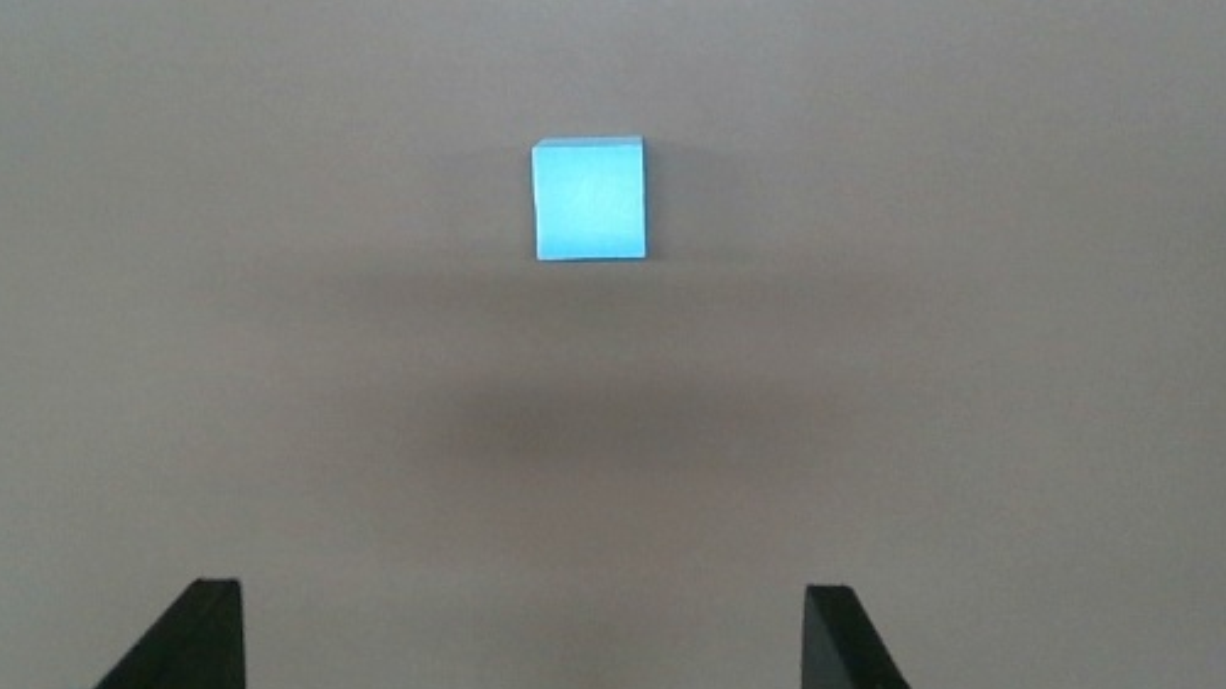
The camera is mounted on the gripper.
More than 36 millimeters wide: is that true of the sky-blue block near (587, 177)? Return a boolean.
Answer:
True
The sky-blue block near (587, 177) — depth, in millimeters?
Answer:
Roughly 545 millimeters
